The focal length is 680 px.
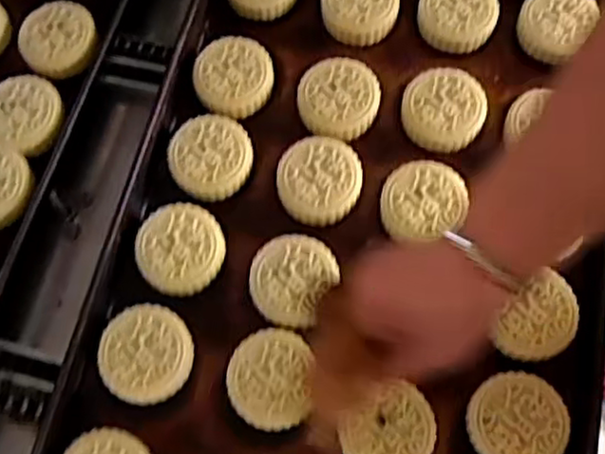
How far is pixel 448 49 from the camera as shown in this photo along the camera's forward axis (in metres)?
0.636

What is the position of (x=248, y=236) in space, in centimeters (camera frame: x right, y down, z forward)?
(-4.6, 0.8, 58.3)

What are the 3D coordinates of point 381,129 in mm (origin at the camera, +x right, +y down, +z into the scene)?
(72, -89, 623)

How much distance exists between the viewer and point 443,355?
399 mm

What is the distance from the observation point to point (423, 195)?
0.563 m

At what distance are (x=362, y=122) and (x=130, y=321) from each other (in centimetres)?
25.8

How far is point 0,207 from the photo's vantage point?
57.8 cm

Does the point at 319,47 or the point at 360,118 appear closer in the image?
the point at 360,118

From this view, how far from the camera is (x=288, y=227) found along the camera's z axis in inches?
23.20

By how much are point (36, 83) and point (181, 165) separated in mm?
160

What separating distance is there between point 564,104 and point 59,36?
0.479 m

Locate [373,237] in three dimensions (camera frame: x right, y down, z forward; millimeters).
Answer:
(62, 9, 591)

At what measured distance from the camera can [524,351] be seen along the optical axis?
523mm

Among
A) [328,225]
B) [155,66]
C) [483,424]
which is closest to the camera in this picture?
[483,424]

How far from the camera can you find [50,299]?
0.607 meters

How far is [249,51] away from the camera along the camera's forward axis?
24.54 inches

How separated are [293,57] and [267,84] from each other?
0.166 feet

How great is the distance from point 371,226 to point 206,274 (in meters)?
0.147

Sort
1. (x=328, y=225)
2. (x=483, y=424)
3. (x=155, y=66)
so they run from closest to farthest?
(x=483, y=424) < (x=328, y=225) < (x=155, y=66)

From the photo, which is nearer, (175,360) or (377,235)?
(175,360)

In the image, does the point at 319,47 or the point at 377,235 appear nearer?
the point at 377,235

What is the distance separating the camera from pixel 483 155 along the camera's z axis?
0.600 meters

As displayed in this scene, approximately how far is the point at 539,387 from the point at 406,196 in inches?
7.09
